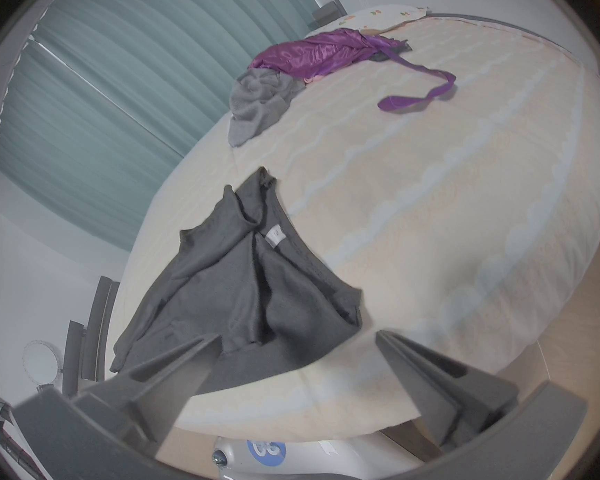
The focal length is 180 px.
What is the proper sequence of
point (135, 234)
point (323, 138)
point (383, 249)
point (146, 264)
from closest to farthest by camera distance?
point (383, 249) → point (323, 138) → point (146, 264) → point (135, 234)

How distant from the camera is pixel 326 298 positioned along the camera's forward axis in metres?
0.11

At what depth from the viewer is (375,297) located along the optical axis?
105mm

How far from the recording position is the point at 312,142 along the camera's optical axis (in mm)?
223

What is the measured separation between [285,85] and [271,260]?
43.4cm

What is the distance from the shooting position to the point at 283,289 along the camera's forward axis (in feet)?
0.43

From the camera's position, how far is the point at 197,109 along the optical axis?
114.1 cm

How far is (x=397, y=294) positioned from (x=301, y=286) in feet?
0.21

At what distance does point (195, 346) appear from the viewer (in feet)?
0.23

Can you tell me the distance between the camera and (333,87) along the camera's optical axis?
0.29m

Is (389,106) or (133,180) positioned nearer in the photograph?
(389,106)

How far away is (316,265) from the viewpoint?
0.440 ft

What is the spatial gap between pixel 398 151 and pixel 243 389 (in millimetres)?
247

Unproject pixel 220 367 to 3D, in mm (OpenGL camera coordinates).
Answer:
(-74, -118, -135)

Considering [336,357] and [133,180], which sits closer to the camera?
[336,357]

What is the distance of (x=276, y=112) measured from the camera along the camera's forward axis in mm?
324

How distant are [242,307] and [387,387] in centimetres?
11.8

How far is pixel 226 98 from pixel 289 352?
1711 mm

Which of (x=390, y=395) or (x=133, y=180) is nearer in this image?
(x=390, y=395)

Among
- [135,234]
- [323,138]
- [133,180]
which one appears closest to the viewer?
[323,138]

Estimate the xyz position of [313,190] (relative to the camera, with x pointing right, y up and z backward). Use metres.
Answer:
(0.014, 0.051, -0.179)

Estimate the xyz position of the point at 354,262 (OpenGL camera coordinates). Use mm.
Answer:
(38, -16, -123)

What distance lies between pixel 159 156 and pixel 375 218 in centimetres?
192.2
